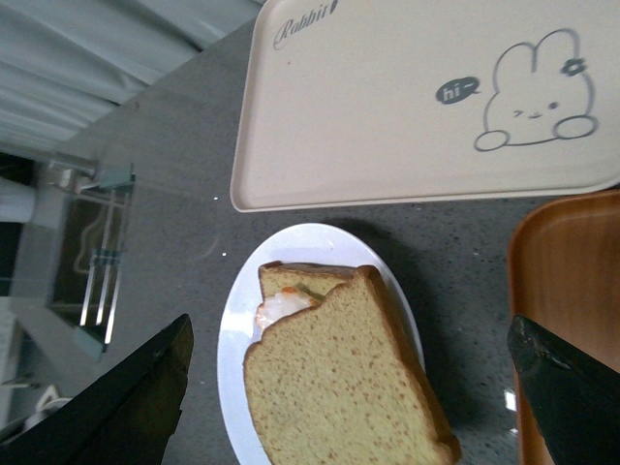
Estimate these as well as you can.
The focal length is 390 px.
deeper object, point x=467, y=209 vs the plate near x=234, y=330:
The plate near x=234, y=330
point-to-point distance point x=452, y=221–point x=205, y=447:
371mm
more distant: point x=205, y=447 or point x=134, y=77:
Point x=134, y=77
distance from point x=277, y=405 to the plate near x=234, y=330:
123mm
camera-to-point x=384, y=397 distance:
221mm
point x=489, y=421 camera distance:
229mm
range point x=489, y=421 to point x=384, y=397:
68mm
